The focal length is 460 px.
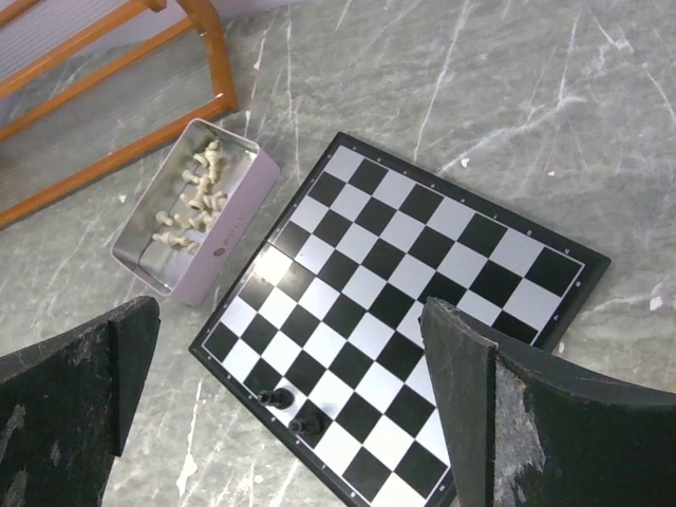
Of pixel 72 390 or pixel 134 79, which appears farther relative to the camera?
pixel 134 79

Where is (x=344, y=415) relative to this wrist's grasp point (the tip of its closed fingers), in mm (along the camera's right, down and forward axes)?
(22, 123, 252)

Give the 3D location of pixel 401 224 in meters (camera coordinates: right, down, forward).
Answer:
(0.059, -0.027, 0.437)

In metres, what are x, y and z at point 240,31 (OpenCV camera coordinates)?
(-0.135, -0.306, 0.618)

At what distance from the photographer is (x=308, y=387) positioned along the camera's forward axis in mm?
418

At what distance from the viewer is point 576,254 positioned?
380 mm

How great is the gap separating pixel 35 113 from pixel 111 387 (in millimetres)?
779

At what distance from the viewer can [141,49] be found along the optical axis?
652mm

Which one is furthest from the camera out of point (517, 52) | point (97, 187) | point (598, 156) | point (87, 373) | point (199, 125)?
point (97, 187)

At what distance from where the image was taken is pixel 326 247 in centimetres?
45.6

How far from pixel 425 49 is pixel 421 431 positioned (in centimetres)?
39.2

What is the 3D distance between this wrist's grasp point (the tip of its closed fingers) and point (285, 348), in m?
0.300

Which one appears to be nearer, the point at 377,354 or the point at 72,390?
the point at 72,390

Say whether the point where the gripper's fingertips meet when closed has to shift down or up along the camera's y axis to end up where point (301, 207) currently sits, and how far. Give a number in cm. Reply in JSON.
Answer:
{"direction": "up", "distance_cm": 6.6}

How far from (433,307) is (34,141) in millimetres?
787

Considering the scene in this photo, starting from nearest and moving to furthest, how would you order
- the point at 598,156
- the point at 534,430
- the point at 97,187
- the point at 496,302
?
the point at 534,430, the point at 496,302, the point at 598,156, the point at 97,187

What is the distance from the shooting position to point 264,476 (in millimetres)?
424

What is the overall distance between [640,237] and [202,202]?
1.415 feet

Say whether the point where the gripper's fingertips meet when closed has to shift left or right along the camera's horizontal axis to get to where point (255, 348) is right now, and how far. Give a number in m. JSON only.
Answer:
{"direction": "left", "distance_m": 0.066}

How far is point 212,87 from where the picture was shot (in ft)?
1.840

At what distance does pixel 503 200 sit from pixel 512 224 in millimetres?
35

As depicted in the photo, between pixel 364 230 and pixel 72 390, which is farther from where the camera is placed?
pixel 364 230

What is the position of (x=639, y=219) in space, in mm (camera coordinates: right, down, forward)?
(245, -28, 388)

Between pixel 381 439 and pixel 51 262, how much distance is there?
0.512m

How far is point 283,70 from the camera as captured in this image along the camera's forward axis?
56.9cm

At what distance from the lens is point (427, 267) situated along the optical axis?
1.366 feet

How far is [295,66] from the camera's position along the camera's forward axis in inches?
22.24
